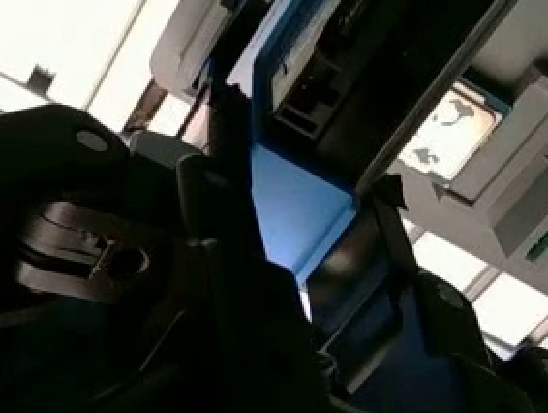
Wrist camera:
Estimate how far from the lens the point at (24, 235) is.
about 10.0 cm
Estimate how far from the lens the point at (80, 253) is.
about 10.3 cm
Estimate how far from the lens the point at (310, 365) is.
about 8.6 cm
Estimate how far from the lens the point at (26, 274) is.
about 10.0 cm
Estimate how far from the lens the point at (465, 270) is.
about 32.9 cm
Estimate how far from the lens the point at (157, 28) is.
about 27.7 cm
